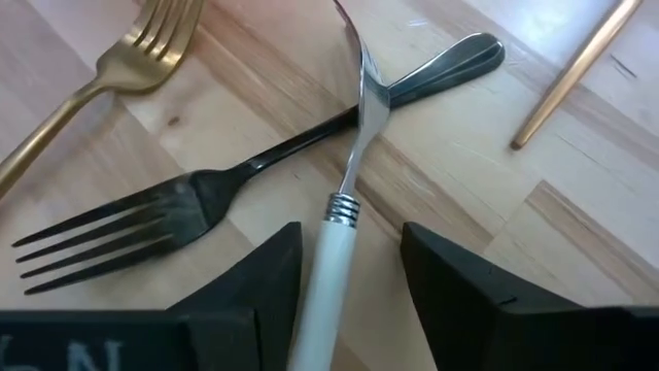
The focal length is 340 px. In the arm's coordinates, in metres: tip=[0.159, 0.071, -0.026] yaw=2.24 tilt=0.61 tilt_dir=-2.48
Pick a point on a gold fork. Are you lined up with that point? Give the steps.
Gold fork: at (134, 57)
Spot straight below the gripper: (359, 241)
Gap right in the image ≈ -0.090 m
Gap up in the image ≈ 0.072 m
Image right, in the arm's axes = (cos(yaw), sin(yaw)) = (cos(2.24), sin(2.24)) = (-0.620, 0.784)
Image up, in the arm's axes = (-sin(yaw), cos(yaw)) = (-0.784, -0.620)
Move = gap right · image right + gap up · image up = -0.090 · (-0.620, 0.784) + 0.072 · (-0.784, -0.620) = (-0.001, -0.115) m
New position = tip + move = (0.159, 0.071) + (-0.001, -0.115) = (0.158, -0.044) m
Distance to move = √((-0.001)² + (-0.115)²) = 0.115 m
Lined up (within 0.02 m)? 0.115 ≥ 0.02, so no
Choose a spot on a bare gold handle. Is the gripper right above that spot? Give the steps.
Bare gold handle: at (577, 67)
Spot straight below the gripper: (359, 241)
Gap right in the image ≈ 0.083 m
Gap up in the image ≈ 0.064 m
Image right, in the arm's axes = (cos(yaw), sin(yaw)) = (cos(2.24), sin(2.24)) = (-0.620, 0.784)
Image up, in the arm's axes = (-sin(yaw), cos(yaw)) = (-0.784, -0.620)
Move = gap right · image right + gap up · image up = 0.083 · (-0.620, 0.784) + 0.064 · (-0.784, -0.620) = (-0.102, 0.025) m
New position = tip + move = (0.159, 0.071) + (-0.102, 0.025) = (0.057, 0.096) m
Distance to move = √((-0.102)² + 0.025²) = 0.105 m
Lined up (within 0.02 m)? 0.105 ≥ 0.02, so no
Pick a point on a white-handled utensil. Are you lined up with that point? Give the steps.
White-handled utensil: at (332, 258)
Spot straight below the gripper: (359, 241)
Gap right in the image ≈ -0.010 m
Gap up in the image ≈ -0.006 m
Image right, in the arm's axes = (cos(yaw), sin(yaw)) = (cos(2.24), sin(2.24)) = (-0.620, 0.784)
Image up, in the arm's axes = (-sin(yaw), cos(yaw)) = (-0.784, -0.620)
Move = gap right · image right + gap up · image up = -0.010 · (-0.620, 0.784) + (-0.006) · (-0.784, -0.620) = (0.011, -0.004) m
New position = tip + move = (0.159, 0.071) + (0.011, -0.004) = (0.170, 0.067) m
Distance to move = √(0.011² + (-0.004)²) = 0.012 m
Lined up (within 0.02 m)? 0.012 < 0.02, so yes
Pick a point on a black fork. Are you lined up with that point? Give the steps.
Black fork: at (154, 222)
Spot straight below the gripper: (359, 241)
Gap right in the image ≈ -0.070 m
Gap up in the image ≈ 0.005 m
Image right, in the arm's axes = (cos(yaw), sin(yaw)) = (cos(2.24), sin(2.24)) = (-0.620, 0.784)
Image up, in the arm's axes = (-sin(yaw), cos(yaw)) = (-0.784, -0.620)
Move = gap right · image right + gap up · image up = -0.070 · (-0.620, 0.784) + 0.005 · (-0.784, -0.620) = (0.039, -0.058) m
New position = tip + move = (0.159, 0.071) + (0.039, -0.058) = (0.198, 0.013) m
Distance to move = √(0.039² + (-0.058)²) = 0.070 m
Lined up (within 0.02 m)? 0.070 ≥ 0.02, so no
